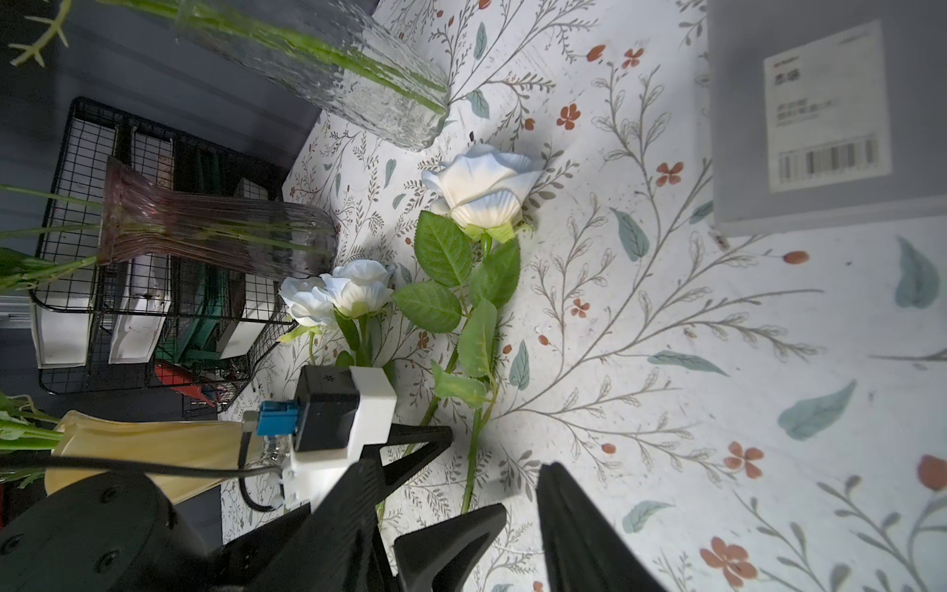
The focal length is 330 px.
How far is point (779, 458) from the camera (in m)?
0.149
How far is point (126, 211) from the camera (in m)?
0.294
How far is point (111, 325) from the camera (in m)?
0.407
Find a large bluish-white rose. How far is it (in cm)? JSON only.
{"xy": [485, 183], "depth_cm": 21.4}
